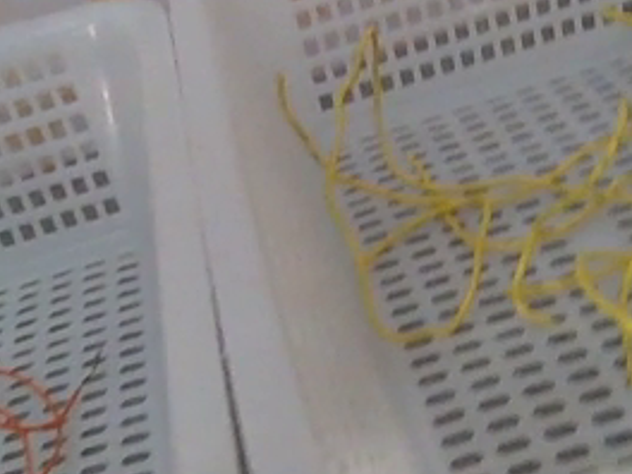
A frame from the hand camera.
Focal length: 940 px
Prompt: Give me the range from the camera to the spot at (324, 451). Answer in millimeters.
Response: Maybe 195 mm.

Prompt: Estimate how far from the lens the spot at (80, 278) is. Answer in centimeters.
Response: Approximately 42.3 cm.

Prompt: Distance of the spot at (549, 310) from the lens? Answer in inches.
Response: The camera is 13.4 in from the spot at (549, 310).

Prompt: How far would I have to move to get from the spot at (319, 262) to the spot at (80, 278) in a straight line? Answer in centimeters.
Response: I'd say 14.5 cm.

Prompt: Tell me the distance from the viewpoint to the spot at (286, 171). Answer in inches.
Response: 14.0 in.

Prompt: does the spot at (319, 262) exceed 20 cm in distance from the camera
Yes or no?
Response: Yes

